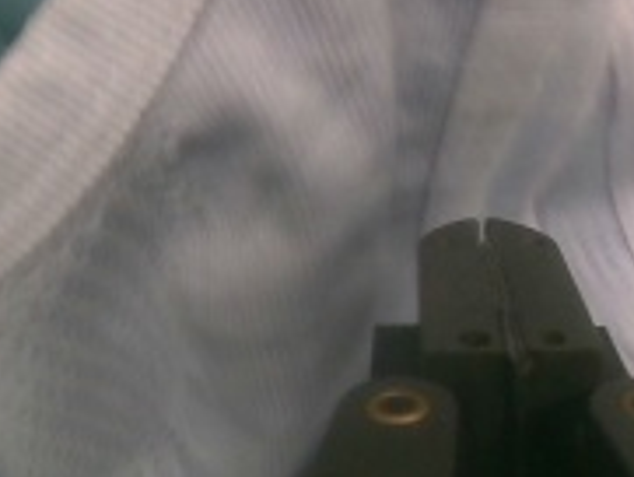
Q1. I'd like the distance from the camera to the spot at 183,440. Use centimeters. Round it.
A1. 10

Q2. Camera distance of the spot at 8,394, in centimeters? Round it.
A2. 9

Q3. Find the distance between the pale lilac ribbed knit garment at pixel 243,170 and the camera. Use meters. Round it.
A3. 0.09

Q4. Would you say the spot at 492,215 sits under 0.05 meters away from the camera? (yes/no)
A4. No.

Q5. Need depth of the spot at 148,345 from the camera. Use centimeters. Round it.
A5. 10

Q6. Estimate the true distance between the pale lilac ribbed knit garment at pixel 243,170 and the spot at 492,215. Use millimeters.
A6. 39

